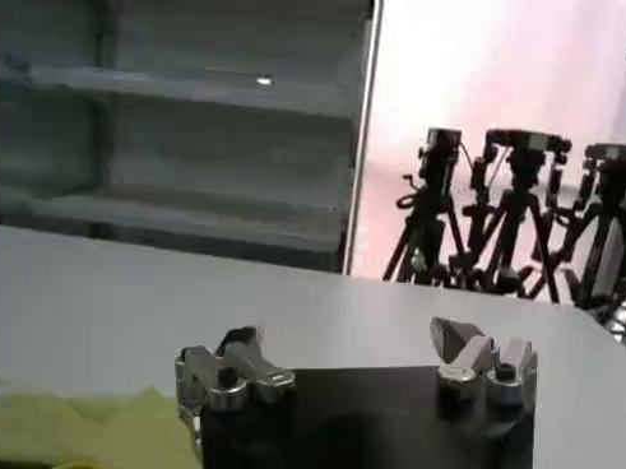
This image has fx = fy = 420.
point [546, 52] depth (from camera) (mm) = 1490
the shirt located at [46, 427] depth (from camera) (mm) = 315
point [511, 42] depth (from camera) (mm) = 1493
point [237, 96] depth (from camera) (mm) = 1110
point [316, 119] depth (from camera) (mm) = 1450
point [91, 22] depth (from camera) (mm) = 1428
